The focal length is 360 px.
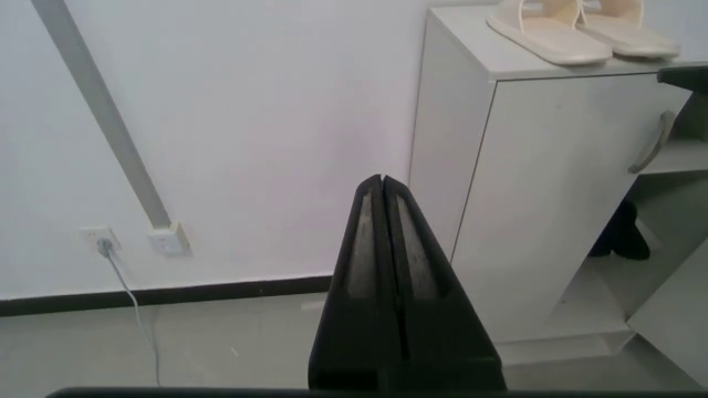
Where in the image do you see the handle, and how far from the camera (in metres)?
(660,140), 0.406 metres

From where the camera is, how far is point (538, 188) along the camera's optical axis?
0.44 m

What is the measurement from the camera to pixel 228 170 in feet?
2.14

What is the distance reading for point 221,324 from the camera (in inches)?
32.90

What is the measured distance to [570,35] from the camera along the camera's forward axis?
1.216 ft

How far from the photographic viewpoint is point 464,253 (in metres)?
0.51

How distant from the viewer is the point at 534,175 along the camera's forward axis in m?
0.43

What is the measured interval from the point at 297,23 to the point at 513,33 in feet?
0.97

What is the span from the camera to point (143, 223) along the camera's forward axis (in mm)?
700

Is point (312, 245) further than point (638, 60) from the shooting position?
Yes

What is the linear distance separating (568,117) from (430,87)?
204mm

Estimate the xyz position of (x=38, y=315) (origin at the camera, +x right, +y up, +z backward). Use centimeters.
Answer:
(-74.0, -26.4, -83.0)

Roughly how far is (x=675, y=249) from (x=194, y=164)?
0.86 metres

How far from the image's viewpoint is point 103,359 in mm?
777

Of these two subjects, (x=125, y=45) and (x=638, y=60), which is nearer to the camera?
(x=638, y=60)

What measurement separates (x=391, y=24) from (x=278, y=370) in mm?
712

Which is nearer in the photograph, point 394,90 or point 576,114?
point 576,114

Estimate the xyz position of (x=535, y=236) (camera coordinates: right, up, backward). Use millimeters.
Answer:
(259, -47, -508)
